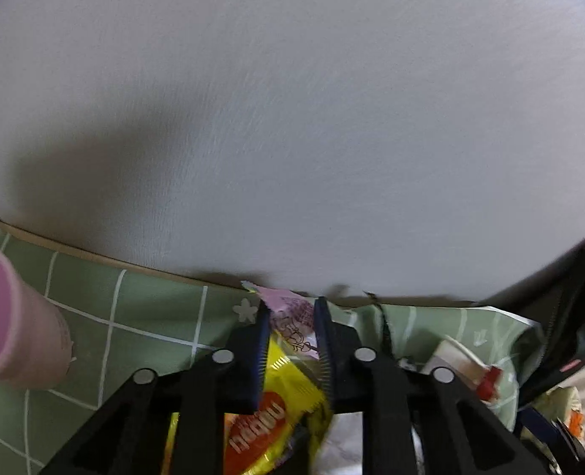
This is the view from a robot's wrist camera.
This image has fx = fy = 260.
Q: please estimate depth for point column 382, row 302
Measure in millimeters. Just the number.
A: 190
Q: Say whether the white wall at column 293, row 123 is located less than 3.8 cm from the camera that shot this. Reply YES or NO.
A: NO
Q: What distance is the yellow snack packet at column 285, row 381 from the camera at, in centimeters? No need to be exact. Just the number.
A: 11
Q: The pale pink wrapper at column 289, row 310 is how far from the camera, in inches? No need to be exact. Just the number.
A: 5
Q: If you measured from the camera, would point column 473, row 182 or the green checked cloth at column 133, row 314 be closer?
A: point column 473, row 182
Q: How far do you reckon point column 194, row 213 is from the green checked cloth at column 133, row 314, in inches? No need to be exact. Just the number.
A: 3
